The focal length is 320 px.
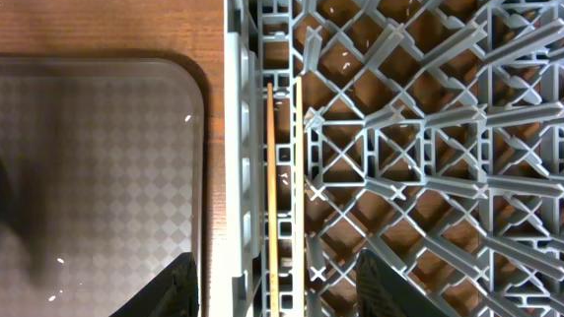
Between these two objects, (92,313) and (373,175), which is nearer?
(373,175)

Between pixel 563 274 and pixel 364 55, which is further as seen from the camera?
pixel 364 55

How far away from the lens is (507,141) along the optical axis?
28.1cm

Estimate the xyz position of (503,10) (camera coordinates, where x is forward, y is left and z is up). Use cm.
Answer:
(27.9, -19.3, 12.9)

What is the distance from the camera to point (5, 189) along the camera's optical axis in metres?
0.314

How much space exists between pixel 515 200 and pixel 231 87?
26.1 cm

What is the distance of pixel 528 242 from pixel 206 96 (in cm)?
32.1

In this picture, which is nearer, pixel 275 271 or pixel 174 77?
pixel 275 271

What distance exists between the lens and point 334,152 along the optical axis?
290 mm

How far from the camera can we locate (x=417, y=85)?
0.294 m

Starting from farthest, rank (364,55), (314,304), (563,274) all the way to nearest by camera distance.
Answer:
(364,55) > (314,304) > (563,274)

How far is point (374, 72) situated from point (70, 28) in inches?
11.69

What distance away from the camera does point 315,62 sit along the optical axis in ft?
0.858

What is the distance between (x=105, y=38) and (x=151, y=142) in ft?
0.367

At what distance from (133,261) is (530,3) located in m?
0.432

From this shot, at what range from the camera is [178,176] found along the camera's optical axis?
307 mm

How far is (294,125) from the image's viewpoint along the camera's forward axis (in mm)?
289

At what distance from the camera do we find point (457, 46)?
230 mm

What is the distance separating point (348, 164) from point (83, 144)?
25.7 centimetres

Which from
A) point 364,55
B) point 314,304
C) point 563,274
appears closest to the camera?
point 563,274

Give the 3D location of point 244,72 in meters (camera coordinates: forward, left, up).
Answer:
(0.227, 0.027, 0.061)

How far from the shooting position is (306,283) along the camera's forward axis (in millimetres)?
296

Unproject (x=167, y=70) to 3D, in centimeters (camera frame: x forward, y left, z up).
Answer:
(30.6, 11.0, 8.5)
